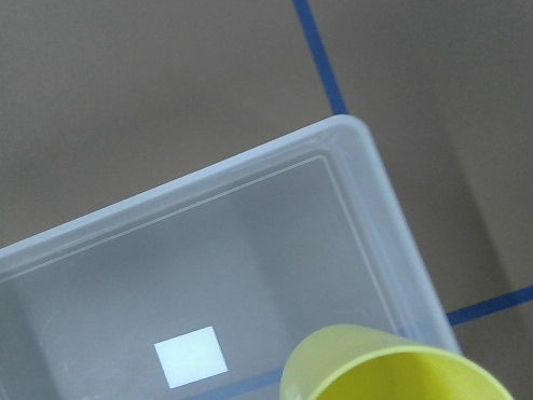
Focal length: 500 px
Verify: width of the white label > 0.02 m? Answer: Yes
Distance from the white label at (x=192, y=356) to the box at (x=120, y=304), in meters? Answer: ~0.065 m
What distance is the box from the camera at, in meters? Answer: ~0.369 m
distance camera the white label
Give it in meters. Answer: ~0.367 m
